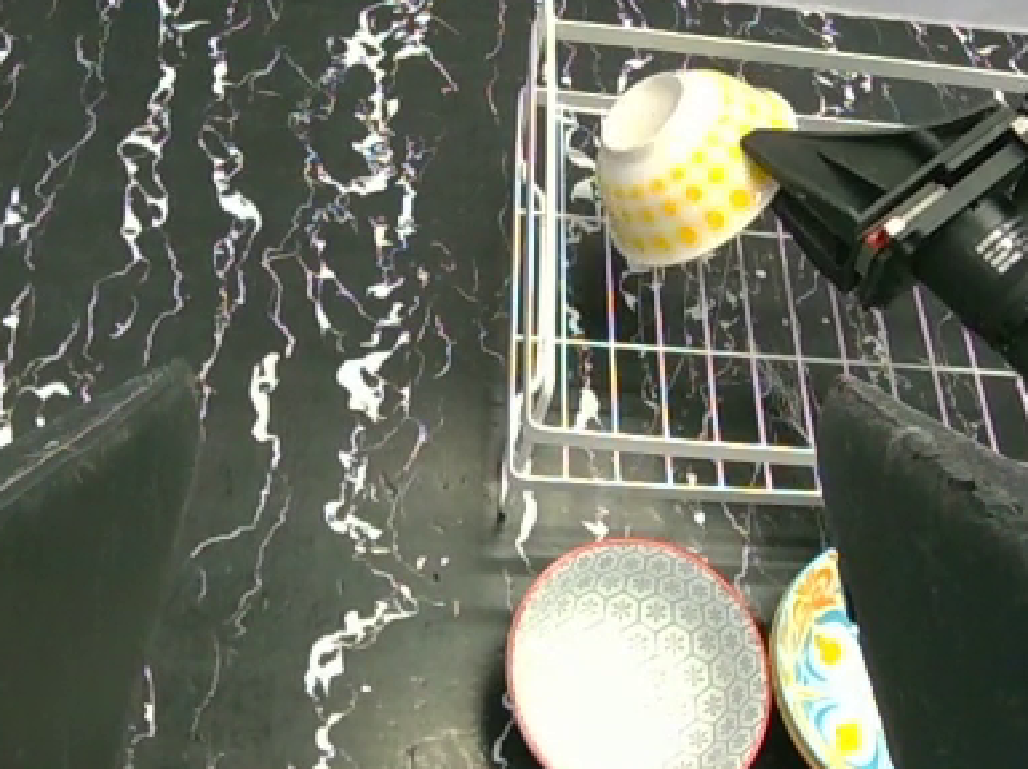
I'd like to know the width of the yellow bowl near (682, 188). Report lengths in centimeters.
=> Somewhere near 8.3 centimeters.
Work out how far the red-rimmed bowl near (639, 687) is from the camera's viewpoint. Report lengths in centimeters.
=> Looks like 47.5 centimeters.
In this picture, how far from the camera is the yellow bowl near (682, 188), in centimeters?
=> I'd say 52.5 centimeters.
